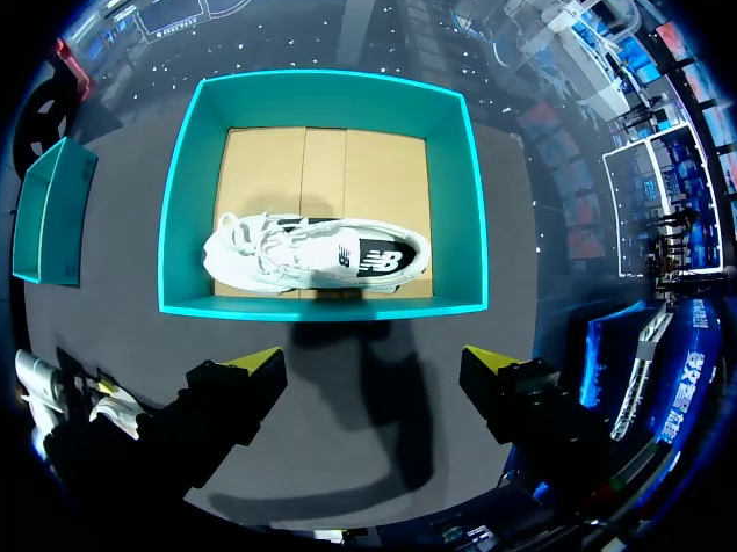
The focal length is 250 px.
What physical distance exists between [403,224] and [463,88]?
1.485 ft

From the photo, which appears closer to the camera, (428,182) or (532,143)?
(428,182)

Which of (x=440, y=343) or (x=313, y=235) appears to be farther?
(x=440, y=343)

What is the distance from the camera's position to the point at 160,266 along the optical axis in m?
0.19

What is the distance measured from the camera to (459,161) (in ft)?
0.97

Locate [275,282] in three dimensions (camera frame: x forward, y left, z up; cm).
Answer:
(28.2, 11.2, -0.8)

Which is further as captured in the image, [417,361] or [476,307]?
[417,361]

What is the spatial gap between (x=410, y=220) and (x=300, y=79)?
274 mm

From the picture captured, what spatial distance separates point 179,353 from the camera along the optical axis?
0.31 m

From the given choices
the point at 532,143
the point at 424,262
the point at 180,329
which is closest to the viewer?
the point at 424,262

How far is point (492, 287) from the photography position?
0.43 metres

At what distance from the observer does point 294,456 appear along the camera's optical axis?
0.35 metres

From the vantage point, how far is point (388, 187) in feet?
1.25

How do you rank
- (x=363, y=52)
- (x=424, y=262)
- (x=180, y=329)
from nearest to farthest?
1. (x=424, y=262)
2. (x=180, y=329)
3. (x=363, y=52)

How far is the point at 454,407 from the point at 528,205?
46.1cm

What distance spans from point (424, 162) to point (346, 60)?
30.4 cm

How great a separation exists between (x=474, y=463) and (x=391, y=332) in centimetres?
42.8

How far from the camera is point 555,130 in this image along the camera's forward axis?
0.55 metres

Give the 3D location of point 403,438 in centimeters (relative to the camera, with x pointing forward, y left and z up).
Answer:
(39.0, -6.4, -31.1)

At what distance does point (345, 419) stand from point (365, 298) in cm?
21.6

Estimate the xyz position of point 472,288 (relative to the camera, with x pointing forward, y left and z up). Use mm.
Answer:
(286, -129, -16)

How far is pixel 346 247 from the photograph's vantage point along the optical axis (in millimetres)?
266

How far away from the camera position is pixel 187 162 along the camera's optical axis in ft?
0.72
